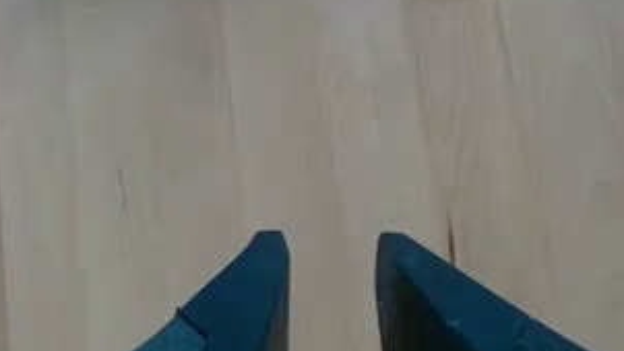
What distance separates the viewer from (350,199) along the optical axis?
334 millimetres

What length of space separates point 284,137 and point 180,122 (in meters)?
0.06

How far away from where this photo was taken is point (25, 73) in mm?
370

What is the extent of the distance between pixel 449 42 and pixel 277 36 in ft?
0.29

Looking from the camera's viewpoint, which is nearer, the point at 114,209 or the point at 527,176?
the point at 527,176

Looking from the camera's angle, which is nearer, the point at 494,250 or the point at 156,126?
the point at 494,250

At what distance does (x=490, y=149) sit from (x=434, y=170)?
0.092 feet

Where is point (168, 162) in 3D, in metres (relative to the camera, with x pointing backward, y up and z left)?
(-0.351, 0.007, 0.077)

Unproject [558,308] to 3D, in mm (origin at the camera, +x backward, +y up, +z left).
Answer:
(-314, -61, -112)

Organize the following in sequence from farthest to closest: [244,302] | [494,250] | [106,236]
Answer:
[106,236] > [494,250] > [244,302]

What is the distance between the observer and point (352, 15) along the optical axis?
0.35 m

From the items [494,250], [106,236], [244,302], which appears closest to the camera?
[244,302]

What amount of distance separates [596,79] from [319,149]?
0.447ft

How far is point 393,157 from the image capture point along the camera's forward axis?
33.4 cm

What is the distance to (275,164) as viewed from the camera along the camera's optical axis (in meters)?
0.34

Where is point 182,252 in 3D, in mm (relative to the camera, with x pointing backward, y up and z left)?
(-344, -40, 67)

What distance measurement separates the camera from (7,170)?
0.36 m

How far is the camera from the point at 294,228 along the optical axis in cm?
33.7

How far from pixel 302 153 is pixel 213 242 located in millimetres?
64

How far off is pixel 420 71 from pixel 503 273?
0.10 meters

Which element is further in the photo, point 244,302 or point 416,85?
point 416,85

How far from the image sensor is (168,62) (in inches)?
14.08

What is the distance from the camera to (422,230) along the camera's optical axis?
328mm
